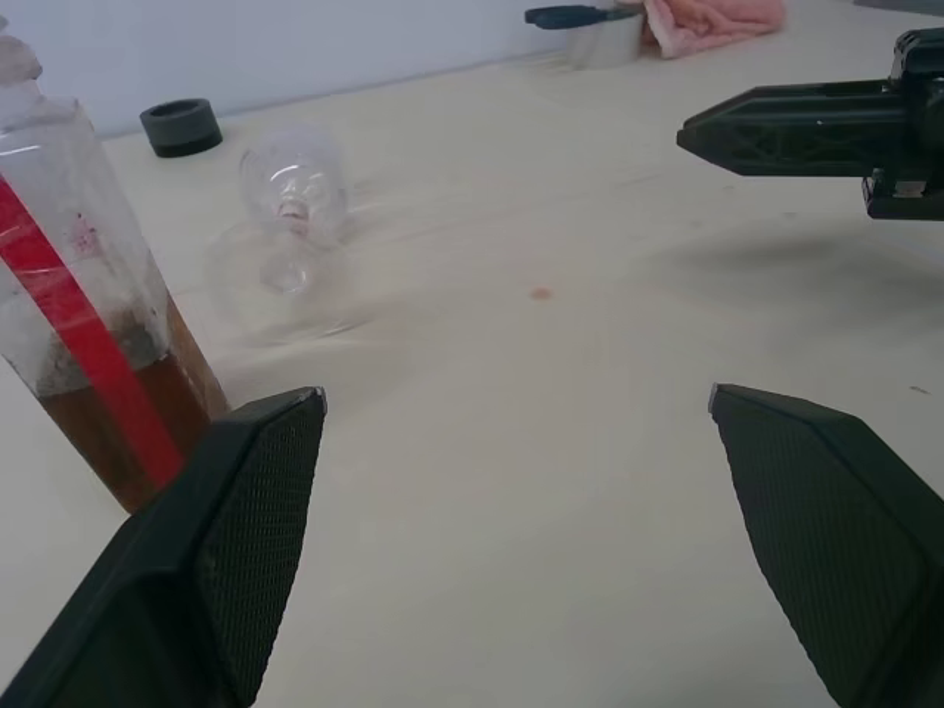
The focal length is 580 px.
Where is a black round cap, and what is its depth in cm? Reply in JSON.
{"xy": [182, 126], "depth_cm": 52.8}
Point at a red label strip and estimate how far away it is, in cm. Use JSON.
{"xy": [27, 251], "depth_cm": 15.1}
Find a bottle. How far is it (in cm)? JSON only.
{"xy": [96, 338], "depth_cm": 17.2}
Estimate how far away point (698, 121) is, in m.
0.232
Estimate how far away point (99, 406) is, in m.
0.183
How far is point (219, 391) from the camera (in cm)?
24.3
